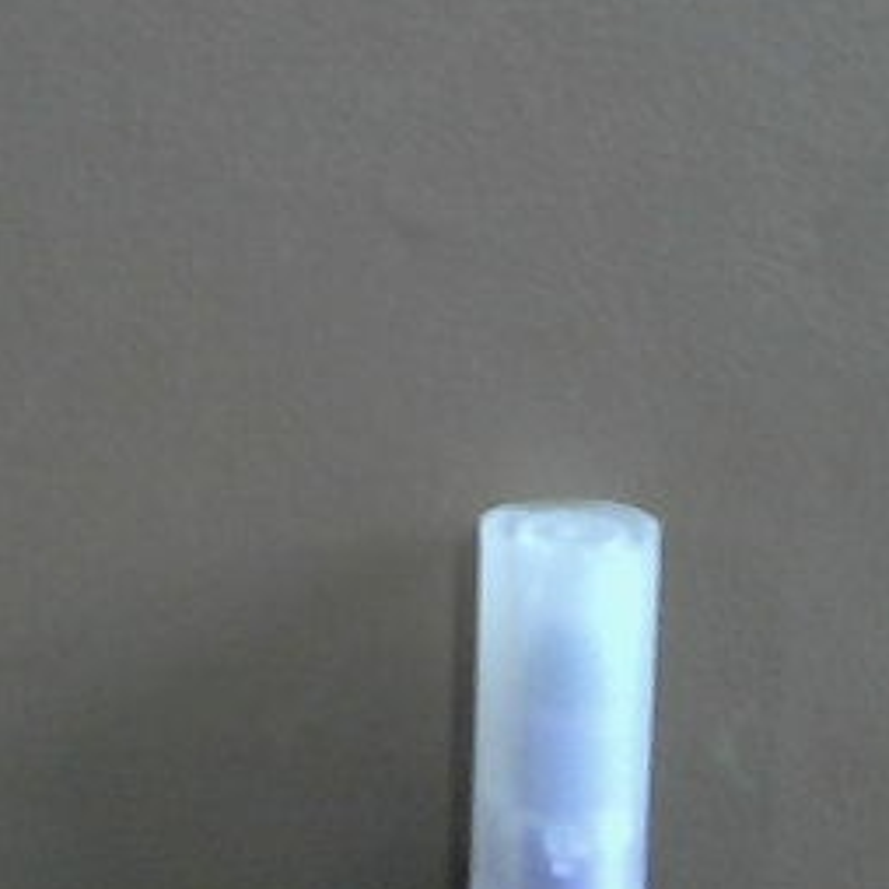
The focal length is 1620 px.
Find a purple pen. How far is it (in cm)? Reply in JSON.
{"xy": [565, 572], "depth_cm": 13.7}
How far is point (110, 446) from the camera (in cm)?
14.5
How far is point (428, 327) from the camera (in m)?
0.144
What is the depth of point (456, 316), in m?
0.144
